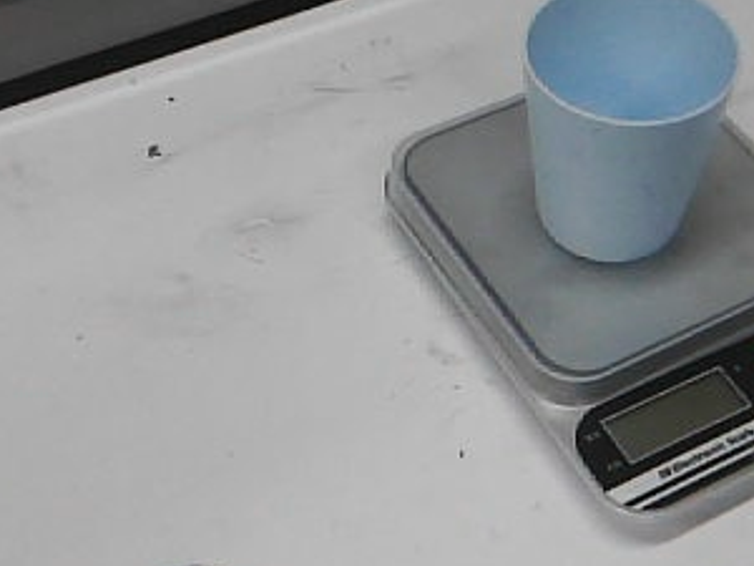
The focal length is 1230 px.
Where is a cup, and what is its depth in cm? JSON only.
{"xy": [632, 61], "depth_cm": 46.3}
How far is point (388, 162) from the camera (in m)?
0.564
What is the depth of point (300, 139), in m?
0.571
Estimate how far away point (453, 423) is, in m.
0.476
